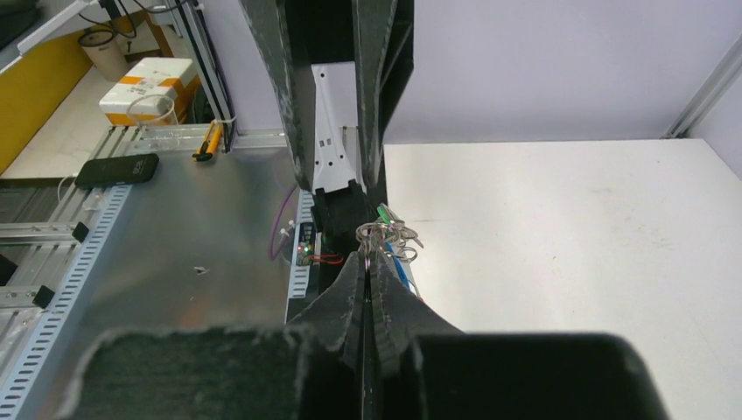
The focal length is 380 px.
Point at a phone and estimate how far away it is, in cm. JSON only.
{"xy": [116, 169], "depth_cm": 75.6}
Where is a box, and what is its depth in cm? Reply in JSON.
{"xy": [148, 88], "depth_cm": 117.1}
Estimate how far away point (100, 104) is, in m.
1.147
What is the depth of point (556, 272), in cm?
61.1
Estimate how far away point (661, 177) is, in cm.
74.2
